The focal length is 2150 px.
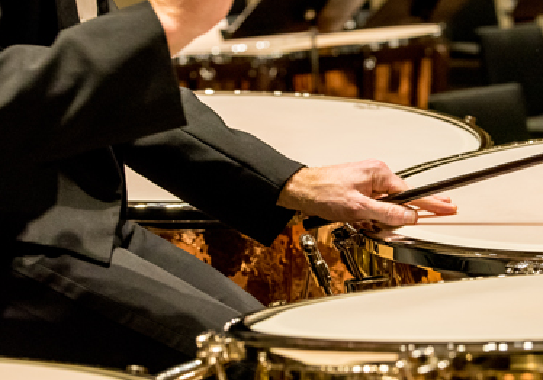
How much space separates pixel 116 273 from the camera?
92.5 inches

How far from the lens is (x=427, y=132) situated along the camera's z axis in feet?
12.9

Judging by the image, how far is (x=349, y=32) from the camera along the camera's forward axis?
8519 millimetres

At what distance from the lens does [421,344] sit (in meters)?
1.62

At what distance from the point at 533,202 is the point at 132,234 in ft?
1.77

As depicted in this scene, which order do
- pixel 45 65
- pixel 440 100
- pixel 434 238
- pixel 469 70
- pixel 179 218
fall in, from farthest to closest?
1. pixel 469 70
2. pixel 440 100
3. pixel 179 218
4. pixel 434 238
5. pixel 45 65

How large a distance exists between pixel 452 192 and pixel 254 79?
3933 millimetres

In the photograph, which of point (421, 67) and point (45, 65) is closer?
point (45, 65)

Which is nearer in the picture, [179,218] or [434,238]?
[434,238]

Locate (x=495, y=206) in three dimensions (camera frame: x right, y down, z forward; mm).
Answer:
(297, 22, 2844)

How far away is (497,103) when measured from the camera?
6237 millimetres

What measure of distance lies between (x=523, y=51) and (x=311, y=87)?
1.26 m

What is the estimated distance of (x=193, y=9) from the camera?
207cm

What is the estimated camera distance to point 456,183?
2726mm

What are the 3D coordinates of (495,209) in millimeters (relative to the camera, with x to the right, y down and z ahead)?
(294, 26, 2815)

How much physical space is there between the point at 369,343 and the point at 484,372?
93 mm

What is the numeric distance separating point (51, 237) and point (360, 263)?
59cm

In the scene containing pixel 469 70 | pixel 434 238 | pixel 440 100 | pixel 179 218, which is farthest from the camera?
pixel 469 70

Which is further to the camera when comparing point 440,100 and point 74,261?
point 440,100

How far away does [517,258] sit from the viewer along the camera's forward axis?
231 centimetres

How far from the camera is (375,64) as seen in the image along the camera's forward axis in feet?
24.4

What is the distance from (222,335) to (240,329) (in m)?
0.02

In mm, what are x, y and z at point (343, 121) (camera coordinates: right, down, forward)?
(141, -136, 4235)
